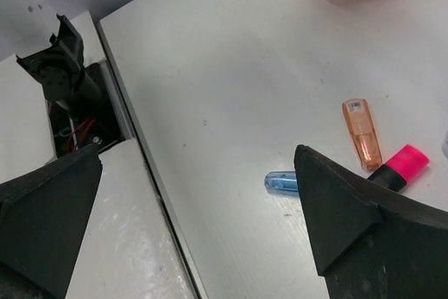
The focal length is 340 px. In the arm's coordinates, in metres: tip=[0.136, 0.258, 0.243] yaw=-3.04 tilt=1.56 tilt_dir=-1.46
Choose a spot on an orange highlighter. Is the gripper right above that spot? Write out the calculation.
Orange highlighter: pixel (356, 110)
Where the gripper would land: (287, 275)
Gap right in the picture ≈ 0.101 m
Gap up in the picture ≈ 0.158 m
Picture right, in the arm's axes = (cos(yaw), sin(yaw)) = (cos(-3.04), sin(-3.04)) = (-0.995, -0.101)
Picture up, in the arm's axes = (-sin(yaw), cos(yaw)) = (0.101, -0.995)
Move = gap right × picture right + gap up × picture up = 0.101 × (-0.995, -0.101) + 0.158 × (0.101, -0.995) = (-0.085, -0.167) m
Goal = tip + move = (0.136, 0.258) + (-0.085, -0.167) = (0.051, 0.091) m
Length of the move = √((-0.085)² + (-0.167)²) = 0.187 m
Lined up (within 0.02 m)? 0.187 ≥ 0.02, so no
